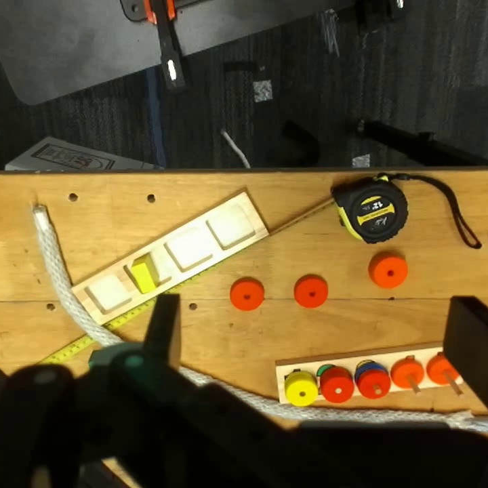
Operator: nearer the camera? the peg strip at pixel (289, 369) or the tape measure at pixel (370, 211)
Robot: The tape measure.
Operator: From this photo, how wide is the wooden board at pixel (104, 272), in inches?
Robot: 2.1in.
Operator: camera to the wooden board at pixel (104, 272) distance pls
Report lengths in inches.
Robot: 20.9in.
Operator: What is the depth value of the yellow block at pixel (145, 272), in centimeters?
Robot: 52.7cm.
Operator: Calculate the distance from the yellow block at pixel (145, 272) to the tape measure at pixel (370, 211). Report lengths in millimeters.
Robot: 237mm.
